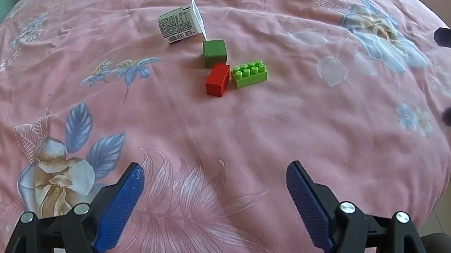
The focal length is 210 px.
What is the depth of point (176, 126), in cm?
24.3
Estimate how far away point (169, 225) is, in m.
0.176
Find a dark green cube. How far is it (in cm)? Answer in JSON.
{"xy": [215, 53], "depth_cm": 27.1}
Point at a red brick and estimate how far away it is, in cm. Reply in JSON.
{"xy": [218, 84], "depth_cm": 25.2}
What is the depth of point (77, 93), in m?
0.278
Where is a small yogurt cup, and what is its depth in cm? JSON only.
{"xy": [180, 25], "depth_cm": 29.3}
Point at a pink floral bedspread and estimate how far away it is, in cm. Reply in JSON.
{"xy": [249, 143], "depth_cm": 22.0}
